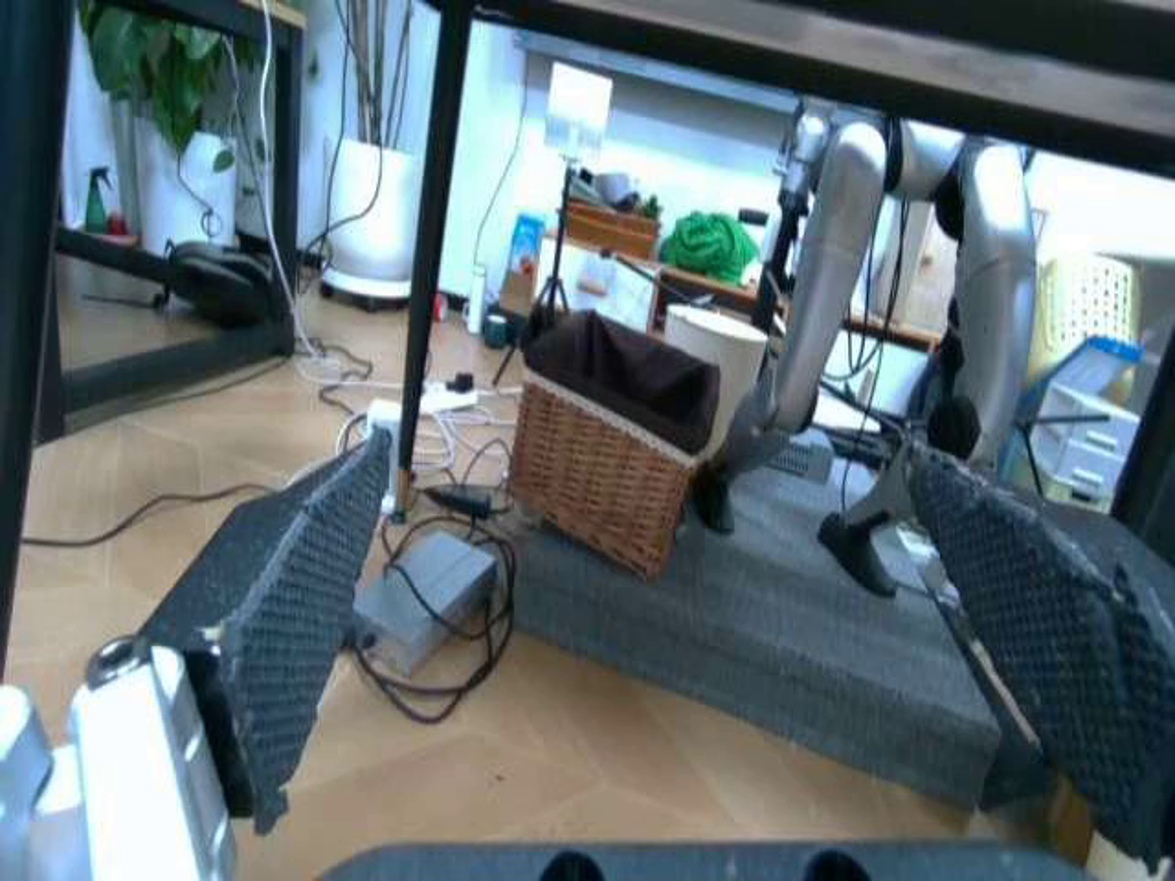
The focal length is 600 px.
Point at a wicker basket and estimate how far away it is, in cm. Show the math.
Pixel: (590, 468)
Edges: (516, 433), (677, 520)
Apparent size = sqrt((677 - 516)^2 + (520 - 433)^2) = 183 px
True size ≈ 29.2 cm
Depth = focal length * true size / apparent size = 600 * 29.2 / 183 = 95.7 cm
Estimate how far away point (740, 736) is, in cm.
92.2
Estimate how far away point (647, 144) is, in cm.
247.3
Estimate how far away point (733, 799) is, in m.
0.819
